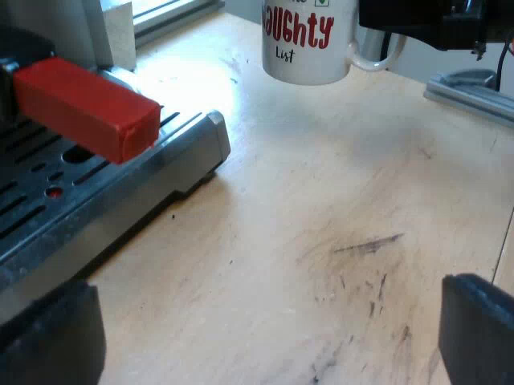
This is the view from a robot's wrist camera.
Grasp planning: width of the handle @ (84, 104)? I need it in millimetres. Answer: 24 mm.
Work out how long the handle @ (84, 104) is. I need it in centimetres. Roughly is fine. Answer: 5 cm.
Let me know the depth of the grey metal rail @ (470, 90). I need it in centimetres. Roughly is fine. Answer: 58 cm.
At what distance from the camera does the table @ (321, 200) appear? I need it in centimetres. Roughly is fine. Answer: 43 cm.
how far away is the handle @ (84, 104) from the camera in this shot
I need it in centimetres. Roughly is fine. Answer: 15 cm.
